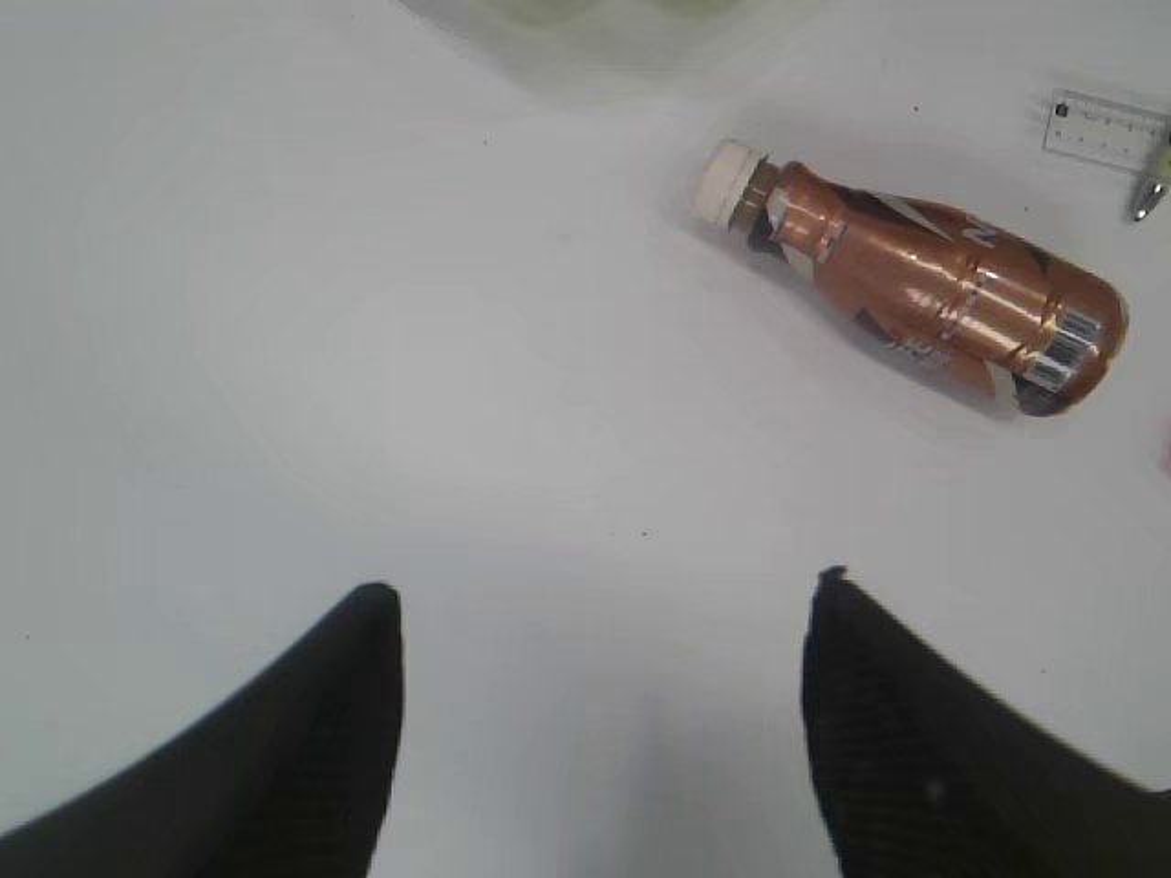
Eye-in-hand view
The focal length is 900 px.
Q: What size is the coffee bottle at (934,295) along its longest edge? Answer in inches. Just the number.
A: 6.5
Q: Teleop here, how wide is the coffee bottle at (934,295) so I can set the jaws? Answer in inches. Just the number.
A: 2.1
